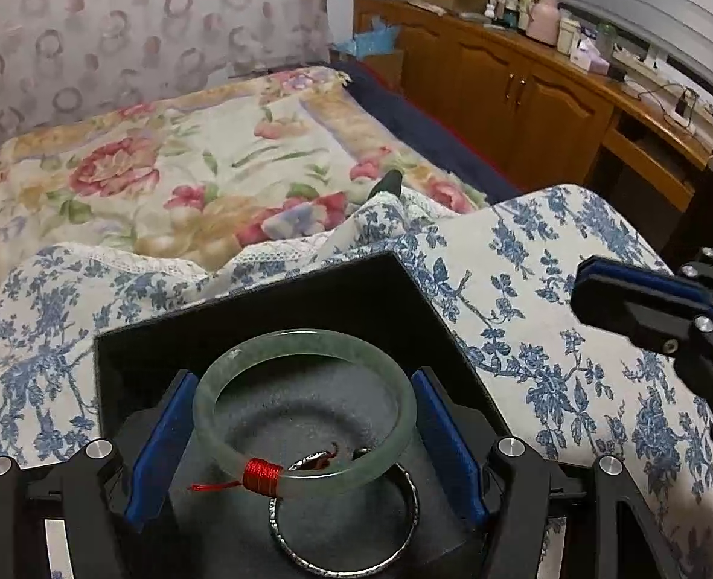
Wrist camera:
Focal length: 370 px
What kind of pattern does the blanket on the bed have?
It has large flowers in pink and red with green leaves on a cream background.
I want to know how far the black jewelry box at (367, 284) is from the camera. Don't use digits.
sixteen centimetres
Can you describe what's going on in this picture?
A gripper with blue pads is around a pale green bangle above an open black box, which also has a silvery ring-shaped bangle in it. The box rests on a white cloth with blue flowers. Behind it are a bed with a floral cover and a long wooden cabinet with assorted items on top.
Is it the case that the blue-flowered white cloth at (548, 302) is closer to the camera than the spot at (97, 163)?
yes
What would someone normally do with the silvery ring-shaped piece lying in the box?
It looks like a bangle, which is normally worn around the wrist as jewelry.
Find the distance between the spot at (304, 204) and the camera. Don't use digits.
sixty-five centimetres
